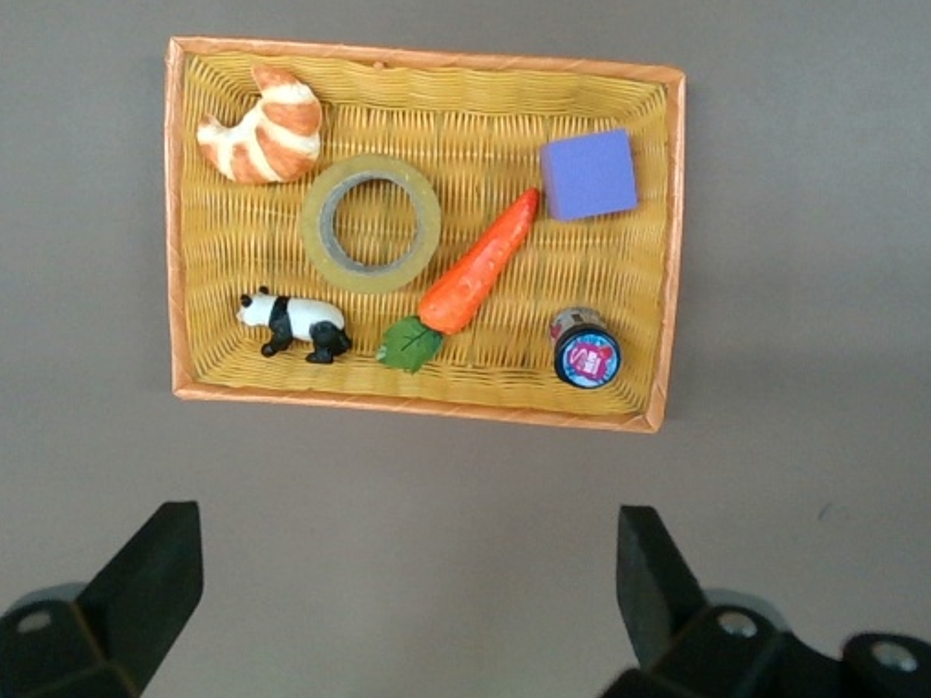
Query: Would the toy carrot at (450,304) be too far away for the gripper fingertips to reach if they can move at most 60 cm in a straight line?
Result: no
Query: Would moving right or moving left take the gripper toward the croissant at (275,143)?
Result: left
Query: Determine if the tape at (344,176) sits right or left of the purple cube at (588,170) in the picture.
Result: left
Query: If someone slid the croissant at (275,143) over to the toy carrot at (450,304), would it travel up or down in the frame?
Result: down
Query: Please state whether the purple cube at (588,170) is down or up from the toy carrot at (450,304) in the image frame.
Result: up
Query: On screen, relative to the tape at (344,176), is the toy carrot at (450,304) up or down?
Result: down
